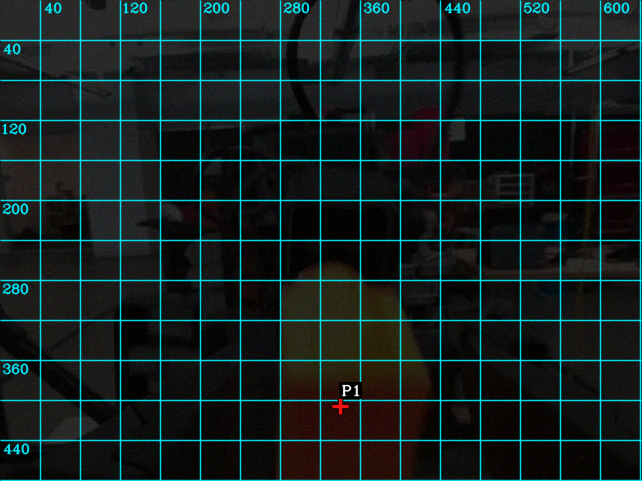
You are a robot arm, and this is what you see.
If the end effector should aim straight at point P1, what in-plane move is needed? 0.3 cm left and 0.9 cm down, then it's aligned.
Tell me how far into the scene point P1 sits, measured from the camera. Maybe 11.0 cm.
